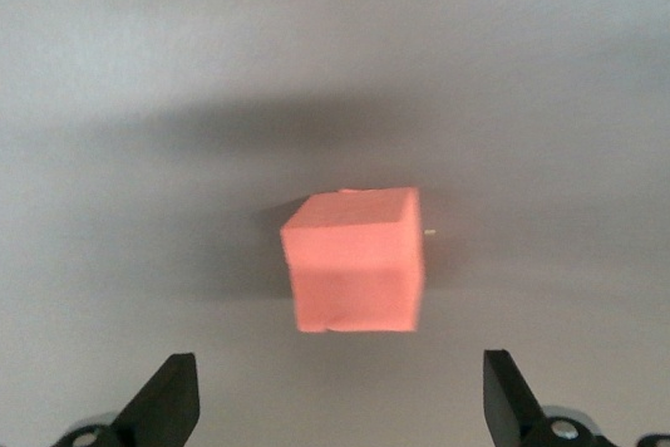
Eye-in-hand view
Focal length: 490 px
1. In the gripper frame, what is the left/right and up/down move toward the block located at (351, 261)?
You'd go 0.1 centimeters to the right and 1.5 centimeters up.
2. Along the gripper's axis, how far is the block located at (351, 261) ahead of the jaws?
The block located at (351, 261): 6.5 centimeters.
